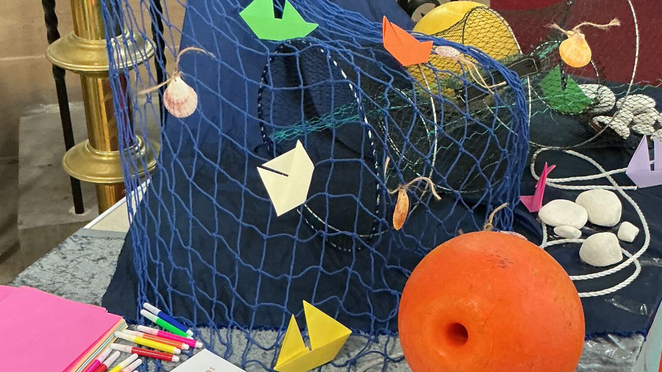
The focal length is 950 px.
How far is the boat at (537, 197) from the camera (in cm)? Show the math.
Endpoints: (555, 165), (524, 205)
Real size: about 7.4 cm
Size in pixels = sqrt((555 - 524)^2 + (205 - 165)^2) = 51 px
Depth = focal length * real size / size in pixels = 950 * 7.4 / 51 = 137.8 cm
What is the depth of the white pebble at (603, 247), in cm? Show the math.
Endpoints: (579, 250), (622, 250)
Real size: about 5.7 cm
Size in pixels = 622 - 579 = 43 px
Depth = focal length * real size / size in pixels = 950 * 5.7 / 43 = 125.9 cm
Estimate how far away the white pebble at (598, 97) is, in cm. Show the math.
Endpoints: (586, 83), (603, 113)
Real size: about 6.0 cm
Size in pixels = sqrt((603 - 586)^2 + (113 - 83)^2) = 34 px
Depth = focal length * real size / size in pixels = 950 * 6.0 / 34 = 167.6 cm
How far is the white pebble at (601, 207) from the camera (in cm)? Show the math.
Endpoints: (576, 203), (621, 203)
Real size: about 6.5 cm
Size in pixels = 621 - 576 = 45 px
Depth = focal length * real size / size in pixels = 950 * 6.5 / 45 = 137.2 cm
